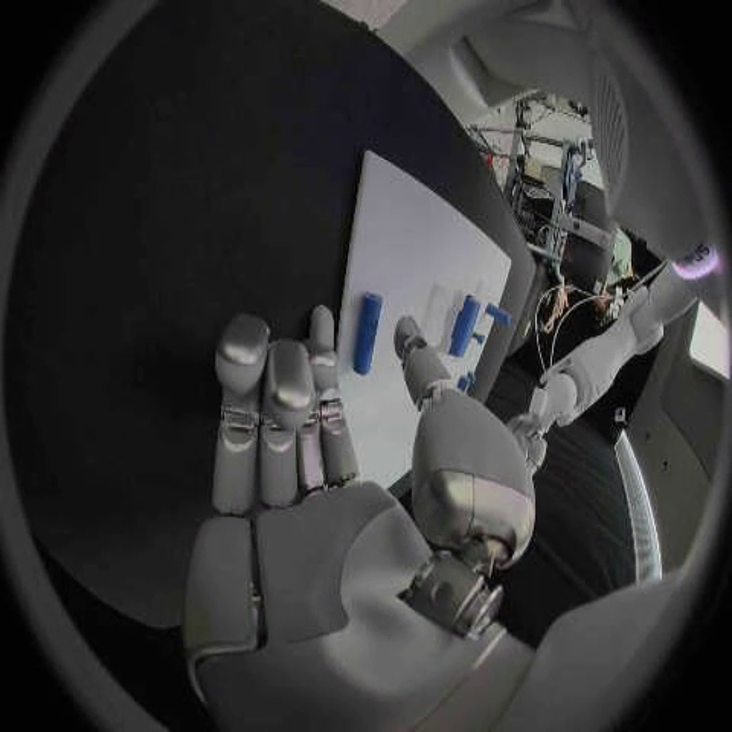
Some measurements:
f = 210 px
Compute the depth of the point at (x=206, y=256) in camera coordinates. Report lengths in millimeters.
82 mm.

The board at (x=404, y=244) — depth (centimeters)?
16 cm.

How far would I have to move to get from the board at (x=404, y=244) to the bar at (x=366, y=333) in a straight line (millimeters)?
69 mm.

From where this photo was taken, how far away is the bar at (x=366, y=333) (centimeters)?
15 cm.

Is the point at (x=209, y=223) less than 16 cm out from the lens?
Yes.

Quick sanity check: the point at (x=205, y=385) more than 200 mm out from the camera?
No.

